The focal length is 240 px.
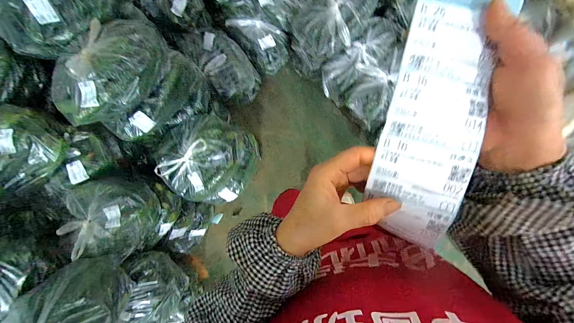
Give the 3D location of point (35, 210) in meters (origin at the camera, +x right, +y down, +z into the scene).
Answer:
(-0.915, 0.180, 0.886)

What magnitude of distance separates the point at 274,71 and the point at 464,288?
117.5cm

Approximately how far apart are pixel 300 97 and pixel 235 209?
663 millimetres

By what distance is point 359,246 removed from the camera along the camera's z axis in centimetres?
37.6

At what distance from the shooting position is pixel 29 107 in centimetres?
82.9

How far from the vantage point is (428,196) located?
201 millimetres

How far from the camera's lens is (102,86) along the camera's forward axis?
682 mm

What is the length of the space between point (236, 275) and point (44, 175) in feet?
3.261

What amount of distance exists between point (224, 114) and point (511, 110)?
3.811ft

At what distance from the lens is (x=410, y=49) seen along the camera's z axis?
0.605ft

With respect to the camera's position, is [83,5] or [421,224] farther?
[83,5]

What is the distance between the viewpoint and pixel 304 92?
122.6 cm

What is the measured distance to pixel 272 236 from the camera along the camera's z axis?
0.229 metres

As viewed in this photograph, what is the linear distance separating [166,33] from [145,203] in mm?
751

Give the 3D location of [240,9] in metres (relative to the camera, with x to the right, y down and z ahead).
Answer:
(-0.216, -0.707, 1.135)

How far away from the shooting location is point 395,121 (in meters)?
0.194

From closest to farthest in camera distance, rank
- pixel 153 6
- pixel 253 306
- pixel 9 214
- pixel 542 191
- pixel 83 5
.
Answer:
pixel 542 191
pixel 253 306
pixel 83 5
pixel 9 214
pixel 153 6

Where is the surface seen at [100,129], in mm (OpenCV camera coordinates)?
(-669, -113, 873)

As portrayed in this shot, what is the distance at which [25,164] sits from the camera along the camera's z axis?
2.570 ft

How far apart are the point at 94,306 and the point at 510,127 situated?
987 mm

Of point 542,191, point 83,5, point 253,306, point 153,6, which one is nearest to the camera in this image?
point 542,191

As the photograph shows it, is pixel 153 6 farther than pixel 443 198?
Yes

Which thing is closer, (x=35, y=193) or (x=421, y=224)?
(x=421, y=224)
